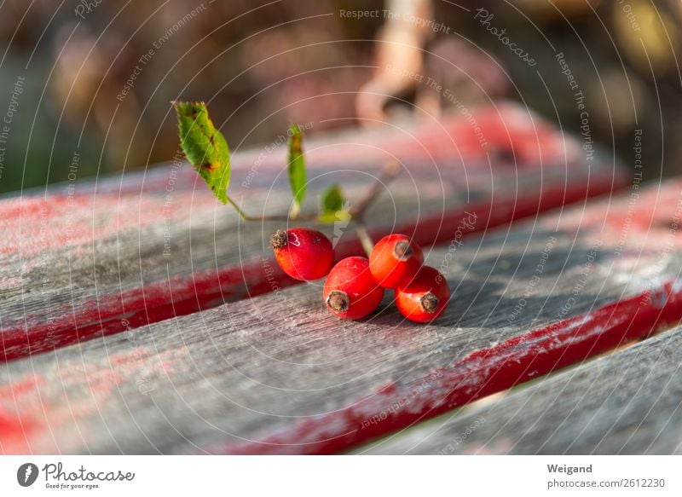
Exceeds 3 centimeters in width: the red berry @ (303,252)? Write 1 for yes and 0 for no. Answer: 0
Which is further into the scene, the small green leaflet @ (204,147) or the berry stem @ (355,210)? Answer: the berry stem
I'm trying to tell which is farther from the camera, the brown stem @ (376,188) or the red berry @ (303,252). Answer: the brown stem
Length of the cluster of rose hip (longest side)? Roughly is fine. Answer: 4 centimeters
